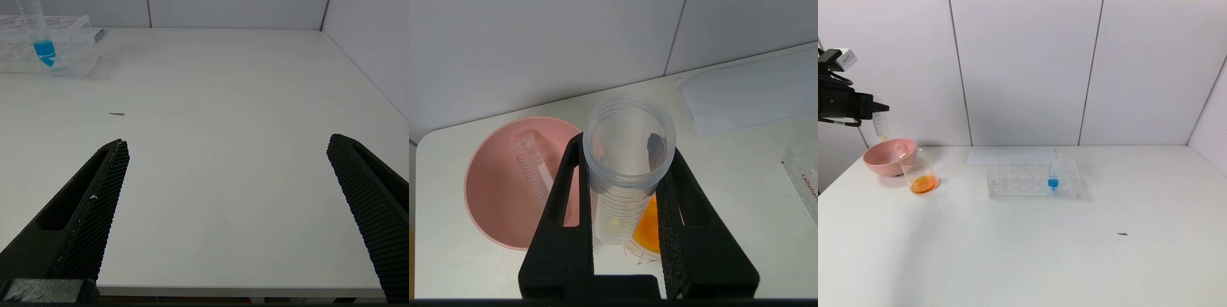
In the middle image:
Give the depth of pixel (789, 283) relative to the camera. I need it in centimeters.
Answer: 32.9
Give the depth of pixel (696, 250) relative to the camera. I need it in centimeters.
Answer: 7.2
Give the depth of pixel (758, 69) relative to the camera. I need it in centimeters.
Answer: 43.8
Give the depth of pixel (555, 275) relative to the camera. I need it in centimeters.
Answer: 6.5
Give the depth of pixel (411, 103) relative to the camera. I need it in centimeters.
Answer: 32.3
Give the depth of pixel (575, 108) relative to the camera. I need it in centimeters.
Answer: 40.9
